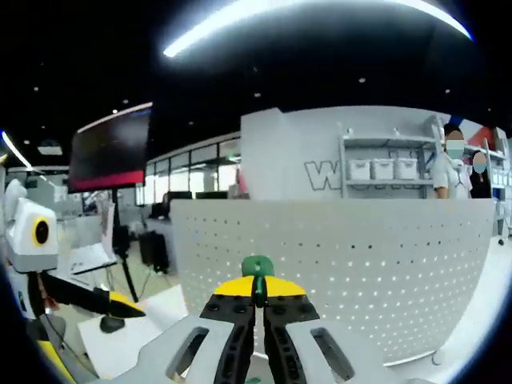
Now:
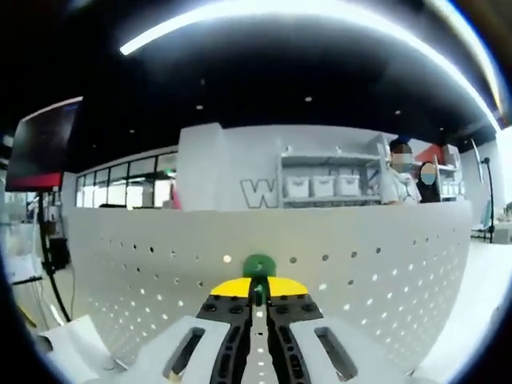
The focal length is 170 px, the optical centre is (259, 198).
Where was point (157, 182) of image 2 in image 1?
[221, 167]
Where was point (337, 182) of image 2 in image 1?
[396, 165]
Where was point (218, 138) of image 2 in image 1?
[279, 122]
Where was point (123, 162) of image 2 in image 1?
[184, 151]
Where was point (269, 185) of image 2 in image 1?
[332, 167]
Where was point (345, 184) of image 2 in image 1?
[404, 167]
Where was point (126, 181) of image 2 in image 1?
[188, 168]
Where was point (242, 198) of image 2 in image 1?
[306, 180]
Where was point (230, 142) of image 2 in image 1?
[291, 125]
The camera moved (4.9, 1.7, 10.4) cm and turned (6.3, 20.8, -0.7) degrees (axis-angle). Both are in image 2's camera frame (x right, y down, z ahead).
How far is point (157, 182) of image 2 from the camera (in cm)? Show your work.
Match in image 1: (221, 167)
Lens distortion: too large to triangulate
Estimated depth: about 337.4 cm
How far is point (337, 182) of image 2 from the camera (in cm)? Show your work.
Match in image 1: (396, 165)
Lens distortion: too large to triangulate
Estimated depth: about 194.2 cm
